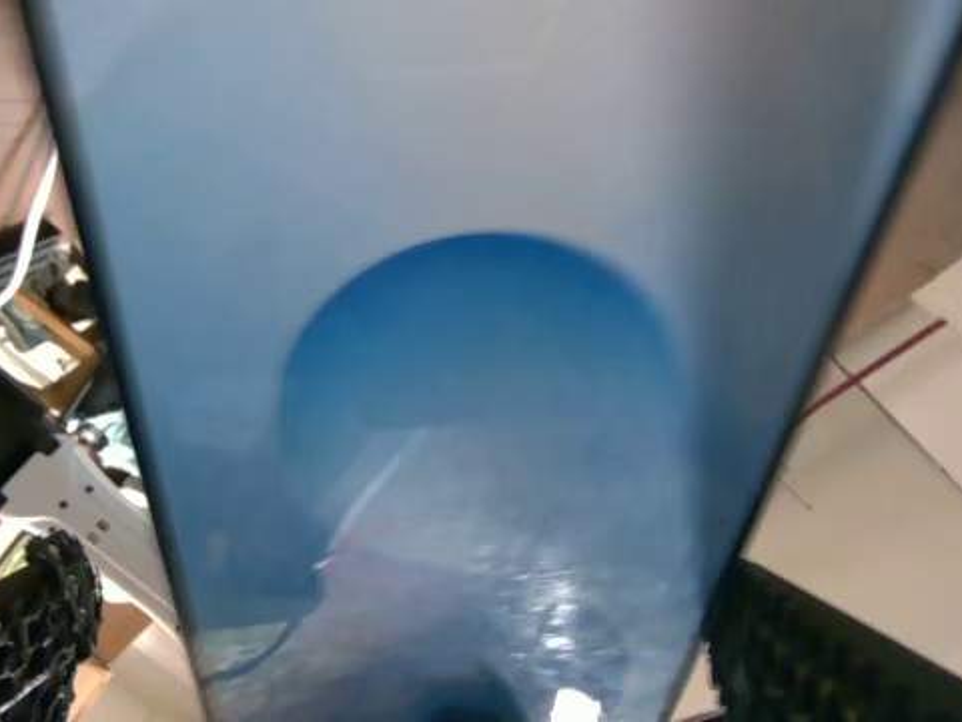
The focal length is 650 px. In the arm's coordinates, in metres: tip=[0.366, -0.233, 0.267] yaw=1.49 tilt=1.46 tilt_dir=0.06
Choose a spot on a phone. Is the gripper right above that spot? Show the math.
Phone: at (482, 227)
Going straight down, the gripper lands at: (396, 592)
Offset right in the picture ≈ 0.047 m
Offset up in the picture ≈ 0.016 m
Picture right, in the arm's axes = (cos(yaw), sin(yaw)) = (cos(1.49), sin(1.49)) = (0.081, 0.997)
Picture up, in the arm's axes = (-sin(yaw), cos(yaw)) = (-0.997, 0.081)
Move = offset right × picture right + offset up × picture up = 0.047 × (0.081, 0.997) + 0.016 × (-0.997, 0.081) = (-0.012, 0.048) m
Goal = tip + move = (0.366, -0.233) + (-0.012, 0.048) = (0.354, -0.185) m
Length of the move = √((-0.012)² + 0.048²) = 0.049 m
Lined up (within 0.02 m)? 0.049 ≥ 0.02, so no
